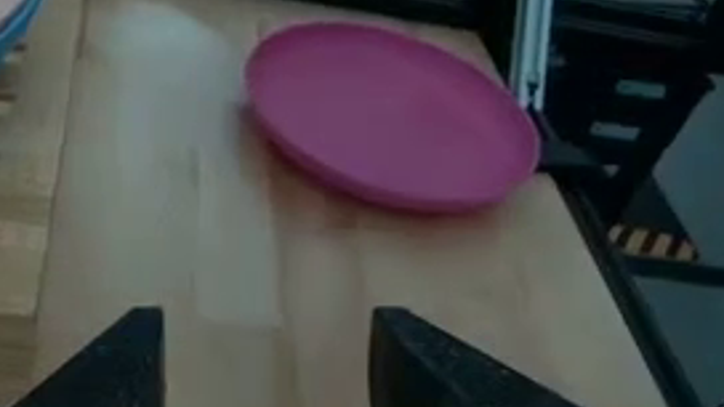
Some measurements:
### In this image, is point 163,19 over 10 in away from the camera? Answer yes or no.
yes

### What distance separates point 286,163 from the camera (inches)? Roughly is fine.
about 21 in

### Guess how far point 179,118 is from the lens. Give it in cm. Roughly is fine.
about 53 cm

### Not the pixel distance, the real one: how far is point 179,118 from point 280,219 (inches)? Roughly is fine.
about 4 in

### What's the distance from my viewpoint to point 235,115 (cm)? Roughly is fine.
about 55 cm

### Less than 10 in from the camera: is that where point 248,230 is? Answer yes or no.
no

